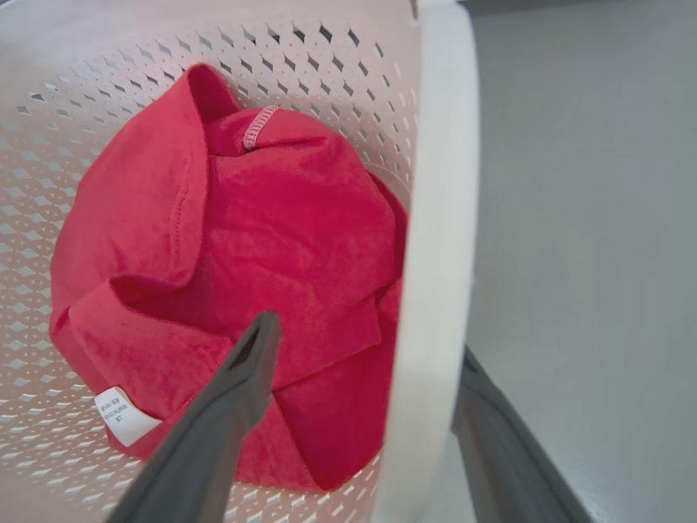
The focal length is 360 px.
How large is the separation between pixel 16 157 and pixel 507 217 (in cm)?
30.7

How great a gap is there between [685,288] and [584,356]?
6.6 cm

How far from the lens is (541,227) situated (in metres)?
0.23

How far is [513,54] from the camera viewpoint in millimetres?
257

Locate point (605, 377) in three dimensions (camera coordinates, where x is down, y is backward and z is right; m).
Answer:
(0.066, -0.198, 0.147)

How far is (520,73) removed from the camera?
0.25m

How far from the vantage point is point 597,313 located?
0.677 ft

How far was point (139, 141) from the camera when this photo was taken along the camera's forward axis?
0.18 m

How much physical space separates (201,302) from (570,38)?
0.29 meters

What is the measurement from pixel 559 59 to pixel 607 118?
53 mm

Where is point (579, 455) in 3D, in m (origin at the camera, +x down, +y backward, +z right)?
(0.109, -0.190, 0.130)

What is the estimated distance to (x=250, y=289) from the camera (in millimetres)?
163

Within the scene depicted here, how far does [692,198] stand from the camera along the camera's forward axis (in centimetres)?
20.3

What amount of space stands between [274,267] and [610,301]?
0.633ft

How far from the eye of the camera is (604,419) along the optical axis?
192mm

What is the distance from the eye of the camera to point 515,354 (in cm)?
21.3

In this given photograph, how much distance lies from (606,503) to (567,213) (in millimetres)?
167

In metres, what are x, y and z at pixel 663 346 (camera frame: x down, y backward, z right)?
(0.047, -0.192, 0.176)
